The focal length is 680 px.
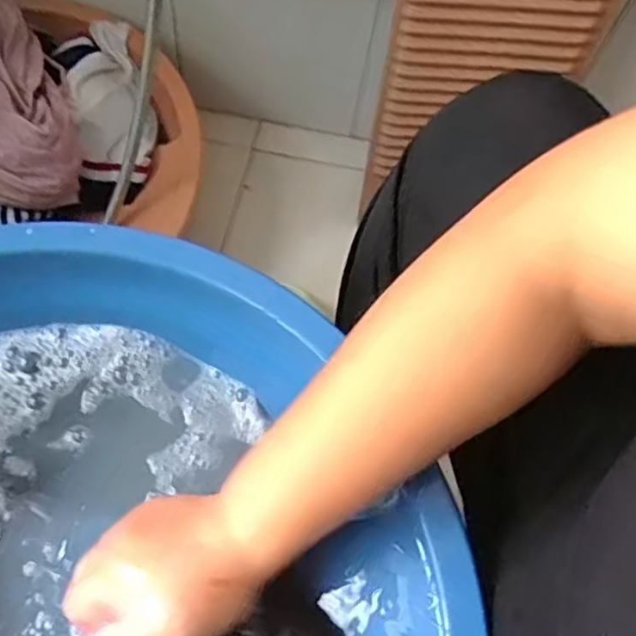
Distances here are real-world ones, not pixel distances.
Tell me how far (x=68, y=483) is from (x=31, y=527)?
3.6 centimetres

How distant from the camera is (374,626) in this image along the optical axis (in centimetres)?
36.0

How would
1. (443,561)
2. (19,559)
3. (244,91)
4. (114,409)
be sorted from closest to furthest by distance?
(443,561)
(19,559)
(114,409)
(244,91)

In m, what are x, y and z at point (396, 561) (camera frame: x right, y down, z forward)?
(0.042, 0.132, 0.368)

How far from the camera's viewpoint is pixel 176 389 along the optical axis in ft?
1.523

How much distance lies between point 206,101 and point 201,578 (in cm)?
79.6

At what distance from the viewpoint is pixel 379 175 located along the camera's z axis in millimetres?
839

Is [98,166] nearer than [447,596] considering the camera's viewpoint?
No

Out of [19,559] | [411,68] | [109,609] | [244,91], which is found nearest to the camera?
[109,609]

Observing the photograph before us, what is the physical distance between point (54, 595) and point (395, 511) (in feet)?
0.714

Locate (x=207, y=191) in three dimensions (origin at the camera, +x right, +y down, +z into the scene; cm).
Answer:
(-15.3, -17.4, 94.5)

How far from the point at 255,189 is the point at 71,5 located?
0.326 metres

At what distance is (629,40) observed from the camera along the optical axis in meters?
0.774

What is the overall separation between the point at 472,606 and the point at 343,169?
2.400 feet

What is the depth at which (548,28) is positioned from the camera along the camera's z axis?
2.244 ft

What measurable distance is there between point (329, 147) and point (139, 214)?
327 mm

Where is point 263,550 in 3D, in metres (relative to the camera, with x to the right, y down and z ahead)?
(-0.027, 0.114, 0.329)

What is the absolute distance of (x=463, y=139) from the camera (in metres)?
0.467

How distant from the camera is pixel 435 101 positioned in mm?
749

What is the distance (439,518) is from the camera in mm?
366

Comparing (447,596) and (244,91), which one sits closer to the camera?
(447,596)

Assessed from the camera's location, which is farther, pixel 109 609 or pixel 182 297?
pixel 182 297

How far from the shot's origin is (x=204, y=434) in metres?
0.455
